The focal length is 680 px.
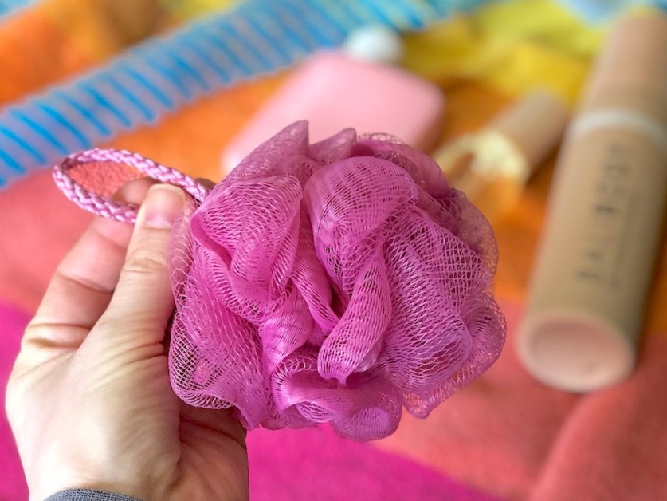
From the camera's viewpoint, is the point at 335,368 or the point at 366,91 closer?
the point at 335,368

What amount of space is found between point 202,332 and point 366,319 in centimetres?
7

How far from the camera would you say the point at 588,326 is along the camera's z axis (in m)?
0.49

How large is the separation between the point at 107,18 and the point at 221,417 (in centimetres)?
52

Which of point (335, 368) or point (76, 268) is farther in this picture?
point (76, 268)

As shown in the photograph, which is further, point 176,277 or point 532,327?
point 532,327

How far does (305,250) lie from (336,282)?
0.02 m

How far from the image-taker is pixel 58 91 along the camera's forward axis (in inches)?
25.3

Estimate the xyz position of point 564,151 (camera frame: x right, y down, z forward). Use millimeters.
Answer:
(206, -88, 611)

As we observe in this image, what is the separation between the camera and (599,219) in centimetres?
53

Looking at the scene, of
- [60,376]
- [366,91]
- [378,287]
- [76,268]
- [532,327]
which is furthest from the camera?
[366,91]

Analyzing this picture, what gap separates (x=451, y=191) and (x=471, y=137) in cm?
30

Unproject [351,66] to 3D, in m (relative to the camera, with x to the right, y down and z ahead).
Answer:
(0.02, -0.18, 0.66)

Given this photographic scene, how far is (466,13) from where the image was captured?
74cm

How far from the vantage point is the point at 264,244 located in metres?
0.27

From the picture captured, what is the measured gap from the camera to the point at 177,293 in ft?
0.97

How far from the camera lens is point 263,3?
28.3 inches

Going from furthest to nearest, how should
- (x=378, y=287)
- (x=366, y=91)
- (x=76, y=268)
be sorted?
(x=366, y=91), (x=76, y=268), (x=378, y=287)

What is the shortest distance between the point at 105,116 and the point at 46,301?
1.00ft

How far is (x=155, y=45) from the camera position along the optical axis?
0.69 metres

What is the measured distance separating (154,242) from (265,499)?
0.81 ft

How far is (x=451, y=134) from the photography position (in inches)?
26.8

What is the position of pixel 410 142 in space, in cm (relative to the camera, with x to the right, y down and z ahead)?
(7, -10, 62)
